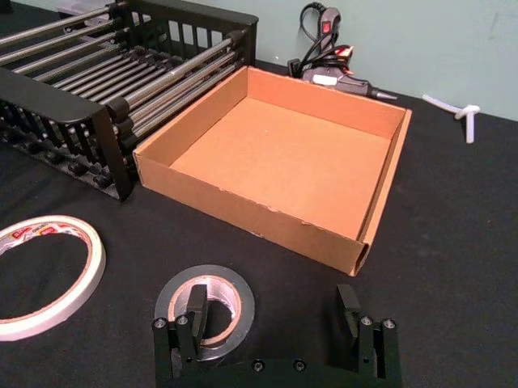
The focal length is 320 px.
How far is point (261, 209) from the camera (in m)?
0.23
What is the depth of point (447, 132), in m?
0.38
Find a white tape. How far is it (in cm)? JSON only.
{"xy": [33, 323], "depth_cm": 19.3}
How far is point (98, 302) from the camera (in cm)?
21.3
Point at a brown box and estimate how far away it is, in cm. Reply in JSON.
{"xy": [286, 158], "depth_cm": 32.7}
